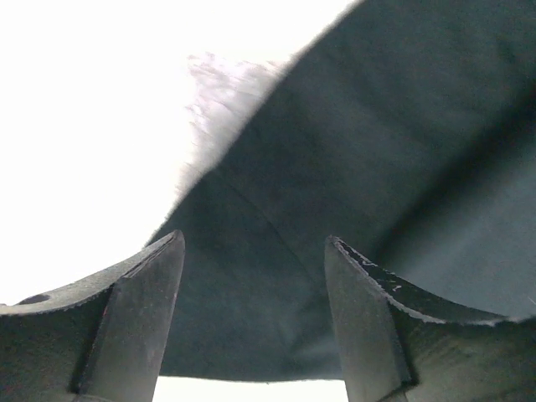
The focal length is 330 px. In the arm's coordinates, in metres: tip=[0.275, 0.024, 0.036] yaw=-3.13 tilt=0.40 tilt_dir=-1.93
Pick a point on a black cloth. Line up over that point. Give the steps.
Black cloth: at (391, 146)
Spot straight below the gripper: (247, 207)
Gap right in the image ~ 0.073 m
Gap up in the image ~ 0.032 m
Image right, in the arm's axes = (cos(yaw), sin(yaw)) = (cos(-3.13), sin(-3.13)) = (-1.000, -0.012)
Image up, in the arm's axes = (-sin(yaw), cos(yaw)) = (0.012, -1.000)
Move = gap right * image right + gap up * image up = 0.073 * (-1.000, -0.012) + 0.032 * (0.012, -1.000) = (-0.073, -0.033) m
New position = tip + move = (0.275, 0.024) + (-0.073, -0.033) = (0.202, -0.009) m
Distance to move = sqrt((-0.073)**2 + (-0.033)**2) = 0.080 m
Already lined up (within 0.02 m)? 0.080 >= 0.02, so no
